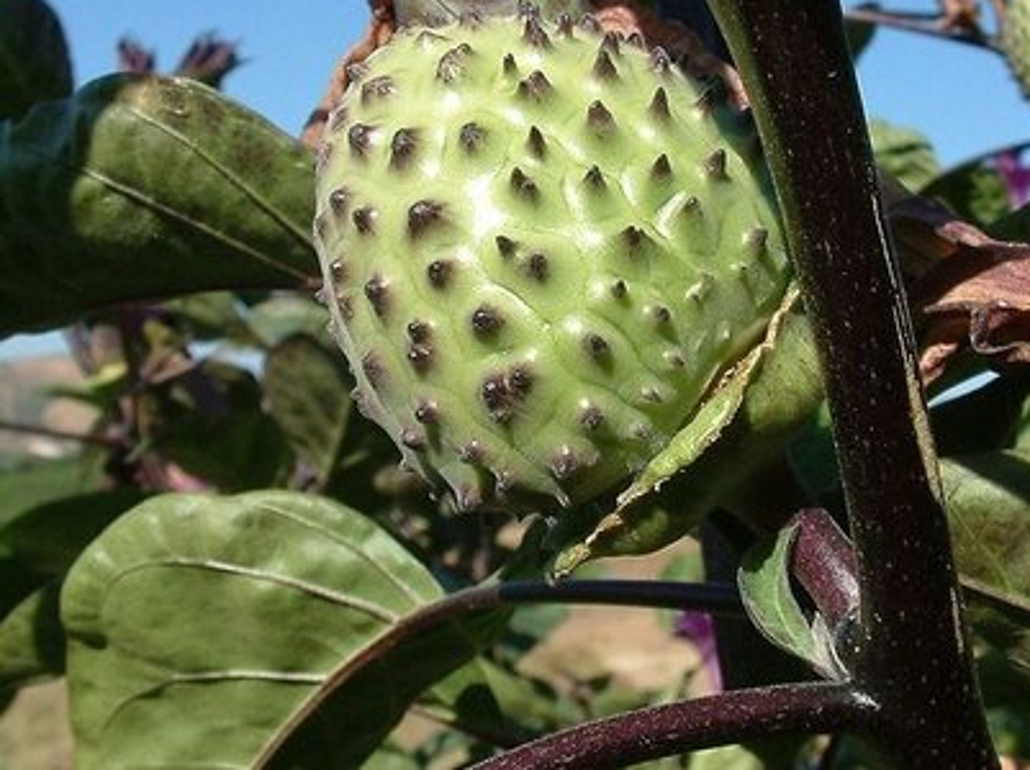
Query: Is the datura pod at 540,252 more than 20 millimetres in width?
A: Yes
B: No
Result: A
